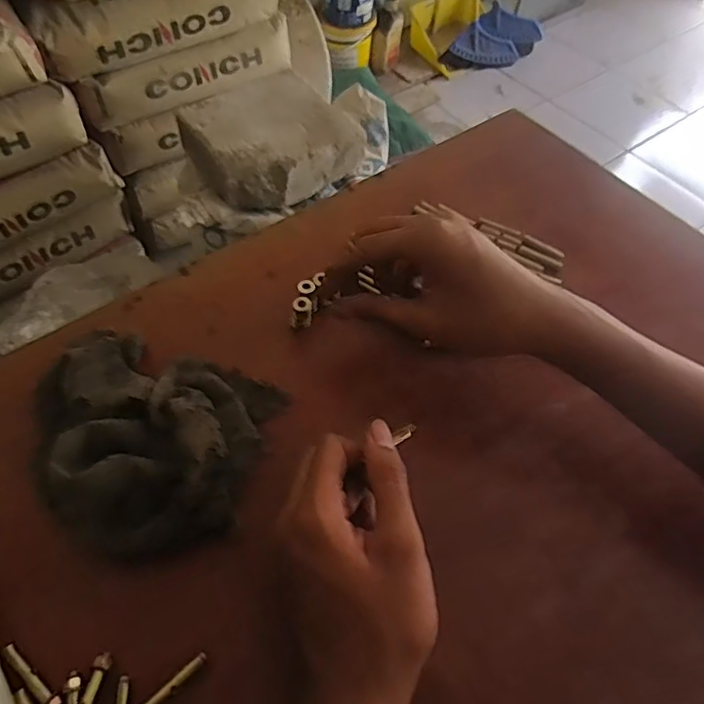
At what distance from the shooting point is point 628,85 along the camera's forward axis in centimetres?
184.9

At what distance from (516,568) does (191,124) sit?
0.684 m

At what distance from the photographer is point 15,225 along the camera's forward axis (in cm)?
92.9

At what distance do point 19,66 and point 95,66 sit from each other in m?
0.132

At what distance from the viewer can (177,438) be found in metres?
0.349

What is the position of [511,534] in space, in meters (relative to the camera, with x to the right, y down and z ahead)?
(0.098, 0.112, 0.384)

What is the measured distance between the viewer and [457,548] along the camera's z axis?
0.378 metres

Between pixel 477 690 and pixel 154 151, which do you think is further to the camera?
pixel 154 151

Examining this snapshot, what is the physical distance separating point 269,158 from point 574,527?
564mm

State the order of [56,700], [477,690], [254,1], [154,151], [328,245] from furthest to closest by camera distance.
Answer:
[154,151], [254,1], [328,245], [477,690], [56,700]

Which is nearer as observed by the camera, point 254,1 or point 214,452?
point 214,452

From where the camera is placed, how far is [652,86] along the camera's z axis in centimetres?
185.5

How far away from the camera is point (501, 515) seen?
0.390 m

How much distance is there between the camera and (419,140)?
1.611 meters

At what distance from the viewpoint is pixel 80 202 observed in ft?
3.306

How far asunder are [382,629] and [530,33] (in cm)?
201.9

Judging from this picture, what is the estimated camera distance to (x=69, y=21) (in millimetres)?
807

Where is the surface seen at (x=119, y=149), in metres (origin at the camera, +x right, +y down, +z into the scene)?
(-0.425, -0.370, 1.010)

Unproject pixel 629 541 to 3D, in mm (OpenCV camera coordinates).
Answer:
(168, 114, 383)

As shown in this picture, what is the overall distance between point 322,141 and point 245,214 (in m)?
0.144

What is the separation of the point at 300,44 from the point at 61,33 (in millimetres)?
610

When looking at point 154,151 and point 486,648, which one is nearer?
point 486,648

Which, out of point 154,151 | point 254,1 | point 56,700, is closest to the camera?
point 56,700
